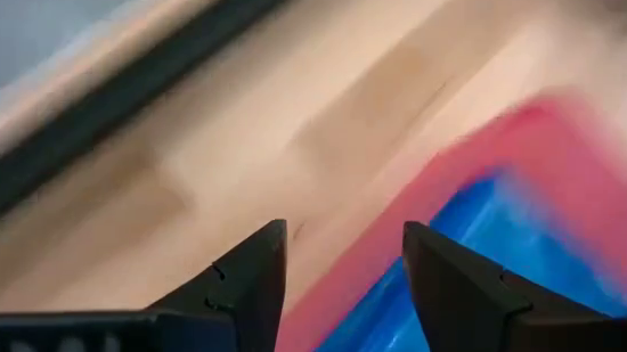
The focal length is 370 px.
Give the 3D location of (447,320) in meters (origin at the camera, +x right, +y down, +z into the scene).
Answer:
(0.029, 0.032, 0.080)

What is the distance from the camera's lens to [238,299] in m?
0.062

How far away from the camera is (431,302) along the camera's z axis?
0.288ft

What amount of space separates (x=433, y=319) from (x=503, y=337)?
0.087ft

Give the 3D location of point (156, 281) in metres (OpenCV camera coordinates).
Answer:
(-0.088, 0.059, 0.206)

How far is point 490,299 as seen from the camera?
0.064 metres

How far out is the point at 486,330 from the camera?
0.217 feet

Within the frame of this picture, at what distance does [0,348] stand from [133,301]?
0.187 metres

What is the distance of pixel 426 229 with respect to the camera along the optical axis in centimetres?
9.9

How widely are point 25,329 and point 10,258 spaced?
0.685 ft

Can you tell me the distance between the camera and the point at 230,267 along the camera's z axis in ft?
0.245

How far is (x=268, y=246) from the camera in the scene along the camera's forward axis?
0.086m

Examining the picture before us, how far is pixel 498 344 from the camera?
62mm

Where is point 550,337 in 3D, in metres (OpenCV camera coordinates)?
(0.033, 0.023, 0.051)

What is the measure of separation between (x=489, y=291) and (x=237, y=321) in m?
0.044

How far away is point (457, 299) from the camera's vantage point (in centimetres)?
7.6

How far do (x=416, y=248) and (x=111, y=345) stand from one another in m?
0.076
